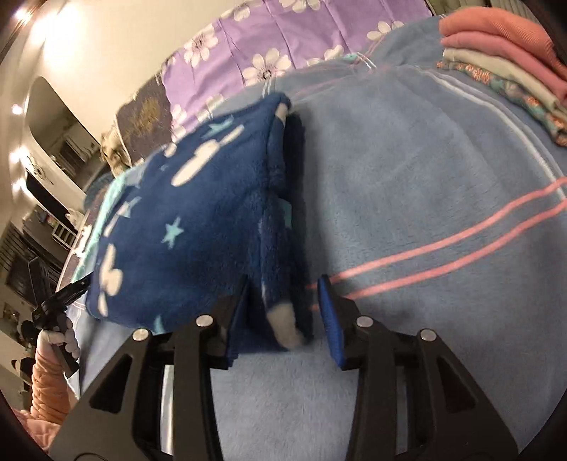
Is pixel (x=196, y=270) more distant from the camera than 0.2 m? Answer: No
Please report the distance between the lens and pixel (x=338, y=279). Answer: 0.107 m
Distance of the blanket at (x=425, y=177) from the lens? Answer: 0.107 m
